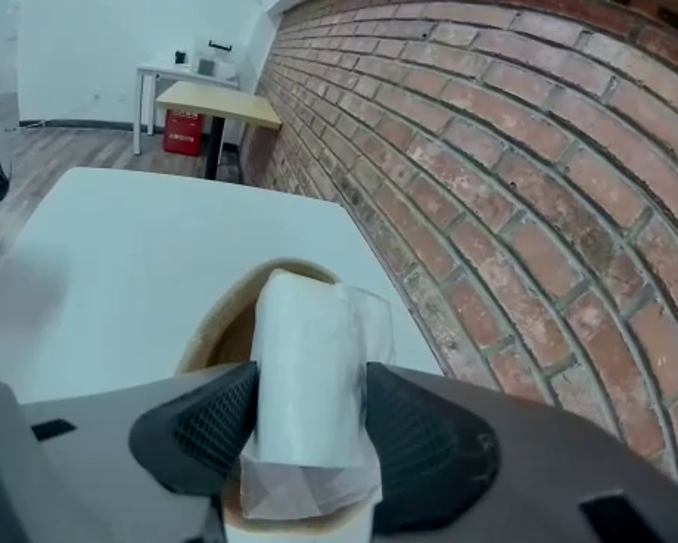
Query: What's the distance from my viewpoint to point x=159, y=188 (millimetres)? Return JSON.
Result: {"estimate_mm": 297}
Query: Need depth of the white packet at pixel x=307, y=382 from the camera. Report lengths in millimetres. Return JSON.
Result: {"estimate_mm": 83}
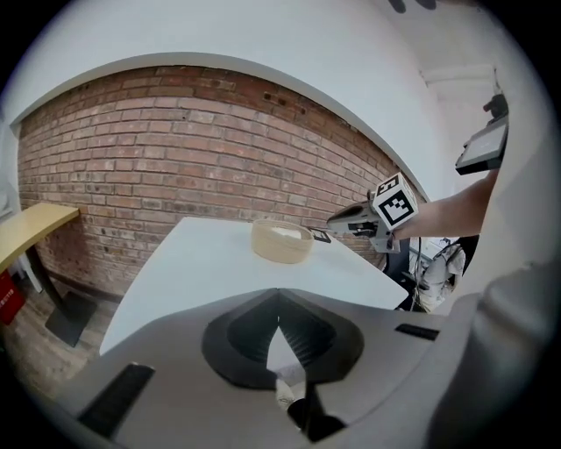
Query: What's the distance from my viewpoint to point x=219, y=150 (millimetres)? Return JSON.
Result: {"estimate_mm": 508}
Query: Need depth of point x=279, y=343 from the camera. Report lengths in millimetres. Return JSON.
Result: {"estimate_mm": 177}
